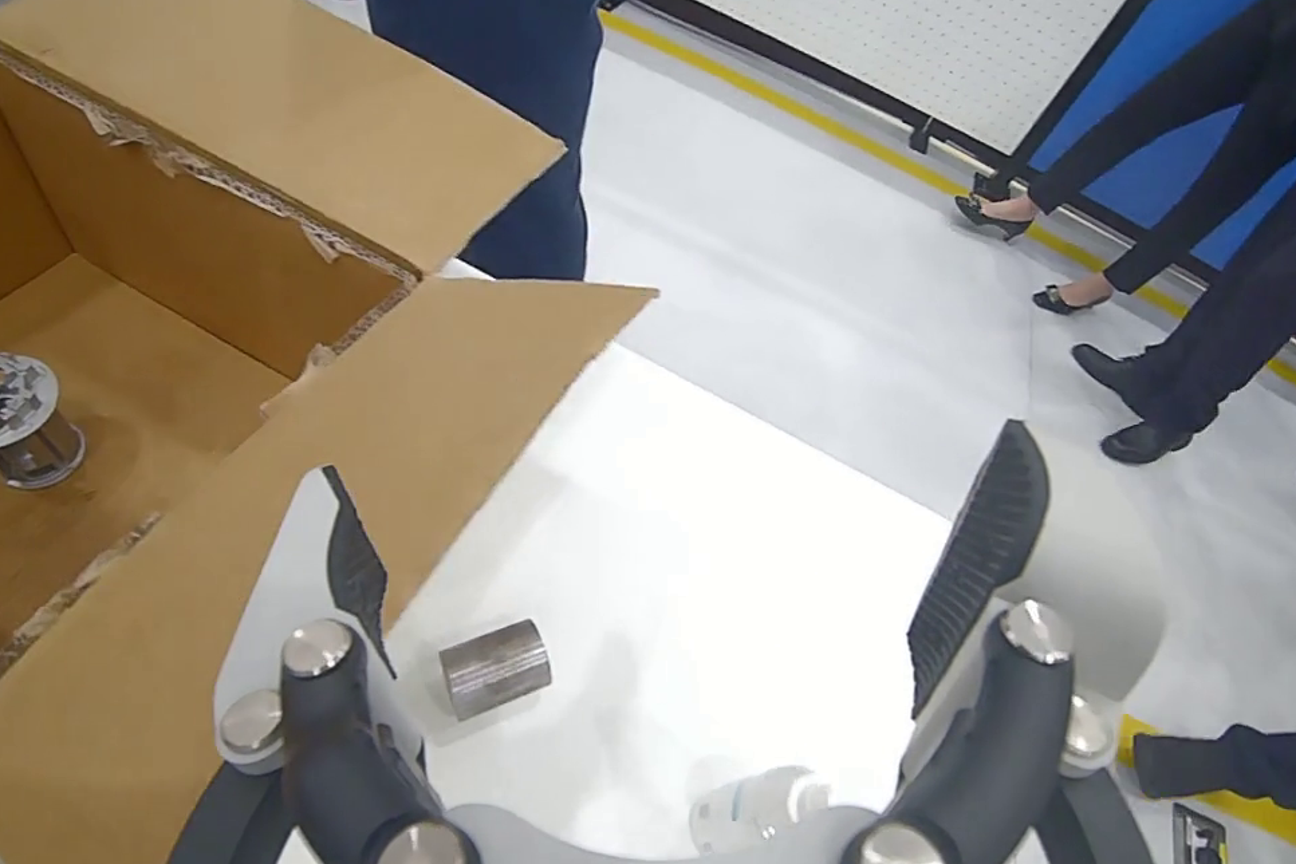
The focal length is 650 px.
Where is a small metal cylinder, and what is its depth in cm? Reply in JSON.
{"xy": [499, 666], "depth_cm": 31.7}
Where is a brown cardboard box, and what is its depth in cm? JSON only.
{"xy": [165, 180], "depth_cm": 31.0}
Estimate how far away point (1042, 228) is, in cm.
200.1
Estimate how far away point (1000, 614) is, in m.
0.08
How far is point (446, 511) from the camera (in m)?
0.18
